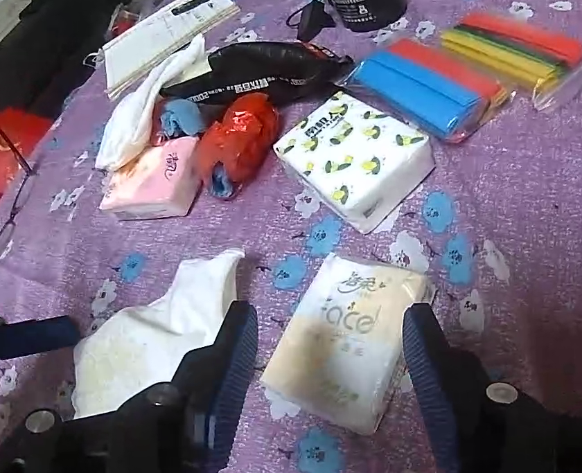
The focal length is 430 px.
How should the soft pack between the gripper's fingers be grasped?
Gently, by its sides, without crushing it.
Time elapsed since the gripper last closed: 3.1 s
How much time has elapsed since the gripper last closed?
3.1 seconds.
Is the tissue pack located at (348, 336) set back farther from the camera than the white sock located at (144, 115)?
nope
Is the spot at pixel (420, 337) more remote from the camera than the lemon-print pack located at (355, 160)?
nope
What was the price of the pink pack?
The price cannot be determined from the photo.
Can you tell how far the pink pack located at (151, 181) is from the camera? Measure in centimetres.
I'd say 26.6 cm.
How far is the notebook located at (168, 35) to the tissue pack located at (348, 336)? Measure in centimetres.
47.8 cm or so.
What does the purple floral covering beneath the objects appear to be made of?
It appears to be woven fabric.
